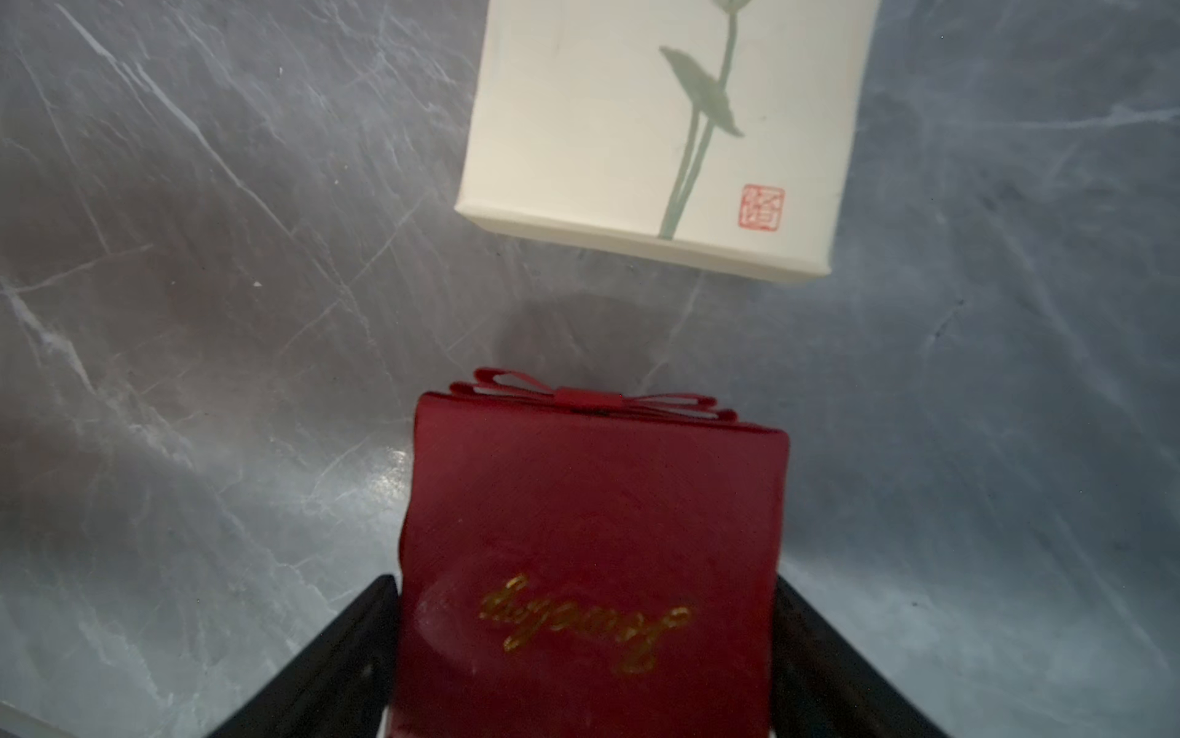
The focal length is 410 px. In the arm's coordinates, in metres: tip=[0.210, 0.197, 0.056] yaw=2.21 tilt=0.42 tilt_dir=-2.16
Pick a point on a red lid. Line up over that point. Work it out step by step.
Red lid: at (587, 543)
Spot straight below the gripper: (580, 596)
Gap right in the image ≈ 0.003 m
Gap up in the image ≈ 0.015 m
Image right, in the arm's axes = (cos(yaw), sin(yaw)) = (cos(2.21), sin(2.21)) = (-0.597, 0.803)
Image up, in the arm's axes = (-sin(yaw), cos(yaw)) = (-0.803, -0.597)
Move = gap right × image right + gap up × image up = 0.003 × (-0.597, 0.803) + 0.015 × (-0.803, -0.597) = (-0.014, -0.007) m
Goal = tip + move = (0.210, 0.197) + (-0.014, -0.007) = (0.196, 0.190) m
Distance to move = √((-0.014)² + (-0.007)²) = 0.016 m
Lined up to begin with (within 0.02 m)? 0.016 < 0.02, so yes
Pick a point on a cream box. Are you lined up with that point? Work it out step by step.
Cream box: at (652, 127)
Spot straight below the gripper: (580, 596)
Gap right in the image ≈ 0.014 m
Gap up in the image ≈ 0.099 m
Image right, in the arm's axes = (cos(yaw), sin(yaw)) = (cos(2.21), sin(2.21)) = (-0.597, 0.803)
Image up, in the arm's axes = (-sin(yaw), cos(yaw)) = (-0.803, -0.597)
Move = gap right × image right + gap up × image up = 0.014 × (-0.597, 0.803) + 0.099 × (-0.803, -0.597) = (-0.088, -0.048) m
Goal = tip + move = (0.210, 0.197) + (-0.088, -0.048) = (0.122, 0.149) m
Distance to move = √((-0.088)² + (-0.048)²) = 0.100 m
Lined up (within 0.02 m)? 0.100 ≥ 0.02, so no
